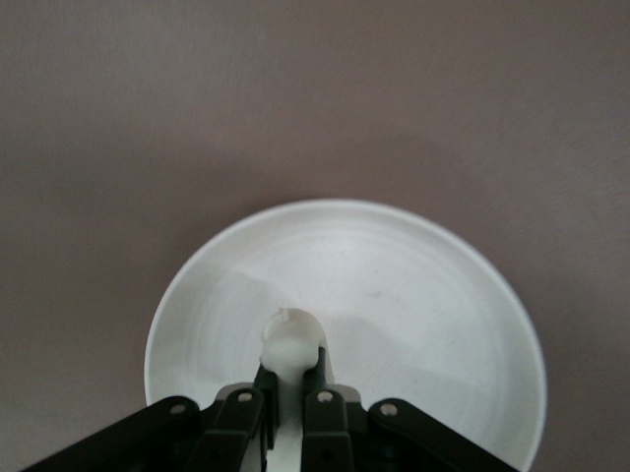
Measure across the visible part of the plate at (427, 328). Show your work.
Real size ≈ 17.9 cm
Edge pixels: (169, 287), (540, 353)
Size in pixels = sqrt((540 - 169)^2 + (353 - 287)^2) = 377 px
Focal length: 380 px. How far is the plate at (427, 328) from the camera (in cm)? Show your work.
Depth = focal length * real size / size in pixels = 380 * 17.9 / 377 = 18.0 cm
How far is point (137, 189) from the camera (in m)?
0.208
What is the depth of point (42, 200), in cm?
21.5
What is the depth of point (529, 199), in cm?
18.4
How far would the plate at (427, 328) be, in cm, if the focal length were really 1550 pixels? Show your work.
Depth = focal length * real size / size in pixels = 1550 * 17.9 / 377 = 73.6 cm
